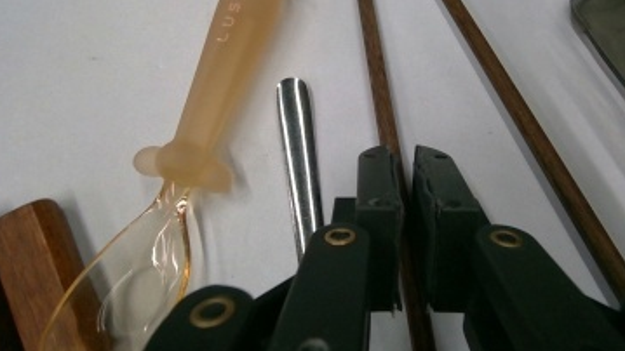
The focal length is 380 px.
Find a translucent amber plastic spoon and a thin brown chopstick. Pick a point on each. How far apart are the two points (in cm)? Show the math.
Translucent amber plastic spoon: pixel (126, 291), depth: about 10.3 cm
Thin brown chopstick: pixel (603, 249), depth: about 10.4 cm
Gap in the image plane: about 13.2 cm
Depth gap = 10.4 - 10.3 = 0.1 cm
Straight-line distance = sqrt(gap in the image plane^2 + depth gap^2) = sqrt(13.2^2 + 0.1^2) = 13.2 cm
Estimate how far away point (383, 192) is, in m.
0.076
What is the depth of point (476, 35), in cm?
12.9
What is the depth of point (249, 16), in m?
0.116
